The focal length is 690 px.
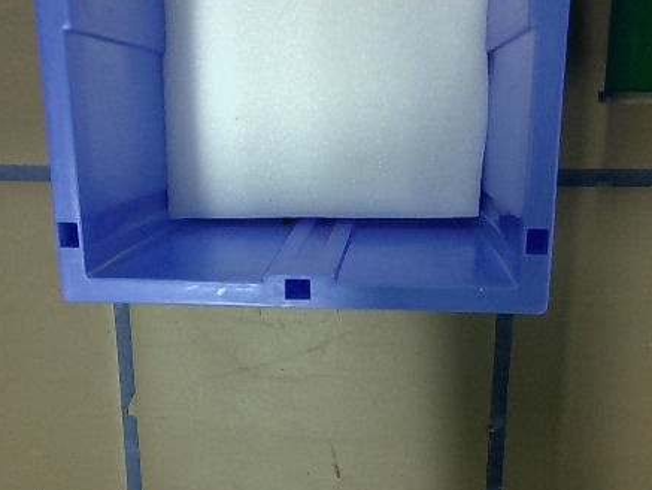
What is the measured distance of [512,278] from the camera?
267 millimetres

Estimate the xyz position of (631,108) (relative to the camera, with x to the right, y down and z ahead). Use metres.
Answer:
(0.159, -0.071, 0.359)

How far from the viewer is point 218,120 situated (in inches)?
13.92

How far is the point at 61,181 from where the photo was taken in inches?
10.61

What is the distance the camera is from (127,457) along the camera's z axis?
0.432 m

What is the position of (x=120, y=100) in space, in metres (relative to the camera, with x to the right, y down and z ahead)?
(-0.090, -0.063, 0.305)

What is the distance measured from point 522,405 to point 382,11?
0.760ft

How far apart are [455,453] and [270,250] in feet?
0.603

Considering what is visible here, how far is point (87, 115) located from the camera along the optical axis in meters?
0.277

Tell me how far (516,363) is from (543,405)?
0.030 metres

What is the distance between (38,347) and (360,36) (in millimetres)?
266

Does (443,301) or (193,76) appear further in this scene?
(193,76)

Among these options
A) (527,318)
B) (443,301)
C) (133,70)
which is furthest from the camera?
(527,318)

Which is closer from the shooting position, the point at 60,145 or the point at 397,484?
the point at 60,145

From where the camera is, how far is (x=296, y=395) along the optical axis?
1.348 feet

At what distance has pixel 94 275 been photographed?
10.97 inches

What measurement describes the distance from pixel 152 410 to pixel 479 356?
20.1 centimetres

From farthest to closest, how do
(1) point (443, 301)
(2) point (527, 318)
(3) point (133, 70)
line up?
(2) point (527, 318)
(3) point (133, 70)
(1) point (443, 301)

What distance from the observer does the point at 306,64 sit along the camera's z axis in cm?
34.6

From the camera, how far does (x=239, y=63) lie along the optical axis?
13.71 inches

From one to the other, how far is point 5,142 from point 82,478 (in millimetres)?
213

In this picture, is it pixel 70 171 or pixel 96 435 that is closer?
pixel 70 171

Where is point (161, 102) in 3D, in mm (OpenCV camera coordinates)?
(-82, -71, 351)
